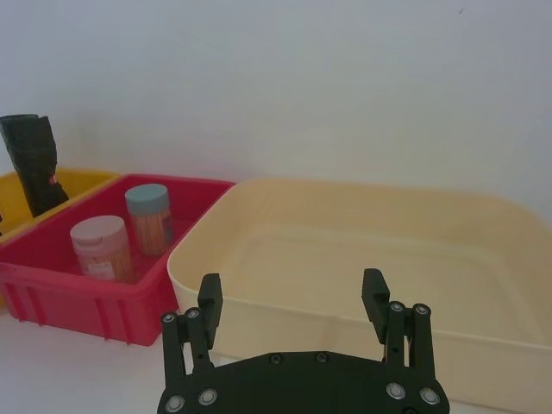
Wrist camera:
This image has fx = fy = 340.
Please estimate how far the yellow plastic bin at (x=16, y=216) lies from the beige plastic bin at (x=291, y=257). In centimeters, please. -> 43.1
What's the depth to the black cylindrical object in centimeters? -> 42.4
